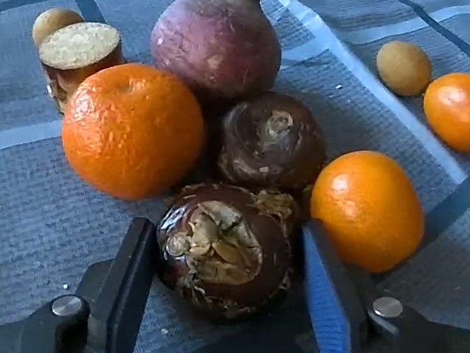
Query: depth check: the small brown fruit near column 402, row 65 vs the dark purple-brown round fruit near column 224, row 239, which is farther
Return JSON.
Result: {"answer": "small brown fruit"}
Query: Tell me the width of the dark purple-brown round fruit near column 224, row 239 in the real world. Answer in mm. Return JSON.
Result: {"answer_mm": 36}
